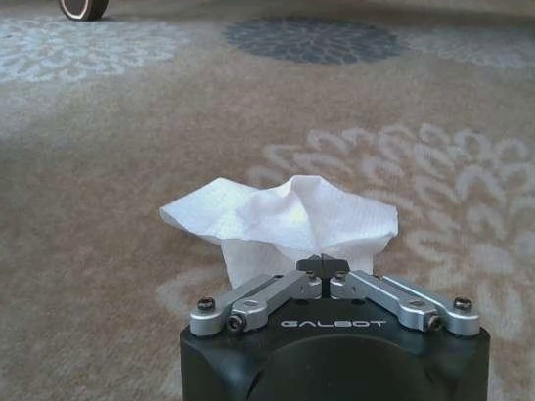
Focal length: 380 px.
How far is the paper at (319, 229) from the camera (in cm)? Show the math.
True size ~ 14.9 cm
Endpoints: (191, 234), (398, 226)
Apparent size = sqrt((398 - 191)**2 + (234 - 226)**2) = 207 px
Depth = focal length * true size / apparent size = 380 * 14.9 / 207 = 27.4 cm
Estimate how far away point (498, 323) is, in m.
0.228
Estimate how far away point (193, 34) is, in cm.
74.4
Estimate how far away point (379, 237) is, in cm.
27.2
